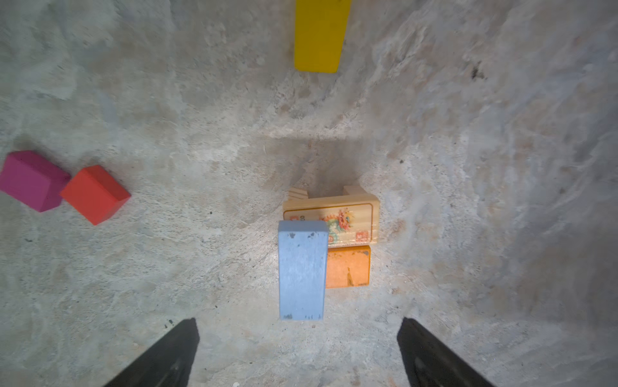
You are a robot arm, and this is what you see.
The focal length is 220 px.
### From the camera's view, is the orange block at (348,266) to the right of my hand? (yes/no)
Yes

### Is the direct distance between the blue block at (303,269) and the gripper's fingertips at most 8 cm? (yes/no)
Yes

